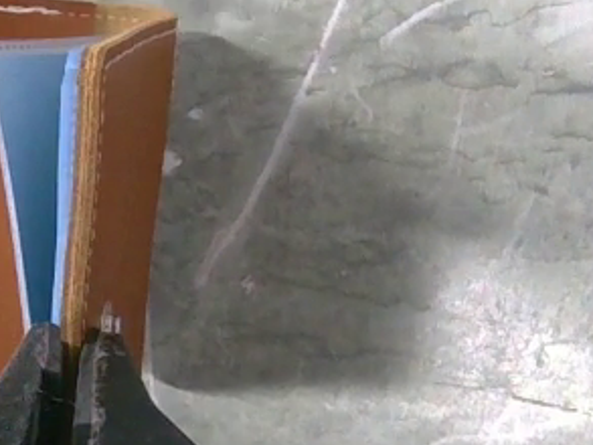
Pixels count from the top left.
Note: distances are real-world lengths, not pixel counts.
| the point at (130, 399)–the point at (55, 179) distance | 2 inches |
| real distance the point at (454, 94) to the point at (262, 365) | 3 inches |
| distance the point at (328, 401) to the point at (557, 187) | 3 inches |
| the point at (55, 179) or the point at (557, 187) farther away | the point at (557, 187) |
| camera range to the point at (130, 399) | 4 inches |
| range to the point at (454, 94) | 7 inches |
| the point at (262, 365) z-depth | 9 inches |
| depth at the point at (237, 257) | 8 inches |
